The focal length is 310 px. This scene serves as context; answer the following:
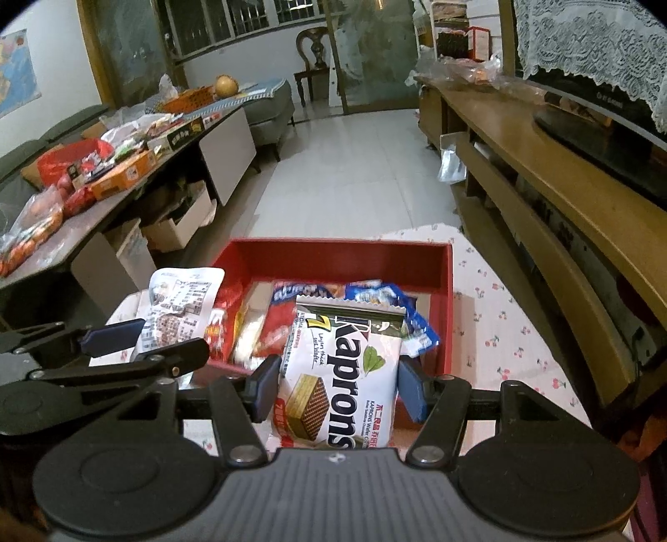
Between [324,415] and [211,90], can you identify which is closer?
[324,415]

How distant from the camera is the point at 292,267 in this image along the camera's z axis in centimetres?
41.2

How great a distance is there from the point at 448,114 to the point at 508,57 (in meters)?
0.42

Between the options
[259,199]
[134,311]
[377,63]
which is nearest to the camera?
[134,311]

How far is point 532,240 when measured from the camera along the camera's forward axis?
399 millimetres

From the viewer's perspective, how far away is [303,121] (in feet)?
7.69

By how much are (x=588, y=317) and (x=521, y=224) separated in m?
0.21

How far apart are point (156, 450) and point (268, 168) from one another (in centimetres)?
171.7

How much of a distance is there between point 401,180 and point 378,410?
1243 millimetres

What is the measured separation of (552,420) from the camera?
63 millimetres

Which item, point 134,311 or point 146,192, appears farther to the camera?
point 146,192

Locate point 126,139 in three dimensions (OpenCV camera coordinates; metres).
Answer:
(-0.839, -0.601, 0.921)

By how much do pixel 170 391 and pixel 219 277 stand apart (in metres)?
0.13

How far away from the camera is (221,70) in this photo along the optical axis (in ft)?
9.48

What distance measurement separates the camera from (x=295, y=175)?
57.03 inches

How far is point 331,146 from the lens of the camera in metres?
1.69

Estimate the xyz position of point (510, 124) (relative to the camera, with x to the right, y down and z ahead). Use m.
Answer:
(0.361, -0.343, 0.505)

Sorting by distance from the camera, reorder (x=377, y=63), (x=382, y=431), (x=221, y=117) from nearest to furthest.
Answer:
(x=382, y=431), (x=221, y=117), (x=377, y=63)

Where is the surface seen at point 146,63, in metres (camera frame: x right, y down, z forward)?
(-1.759, -2.096, 1.895)

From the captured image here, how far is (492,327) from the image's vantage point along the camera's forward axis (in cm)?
32.3

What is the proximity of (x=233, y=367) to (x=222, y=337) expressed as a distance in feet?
0.17

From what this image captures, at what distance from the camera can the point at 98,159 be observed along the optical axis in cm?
79.0
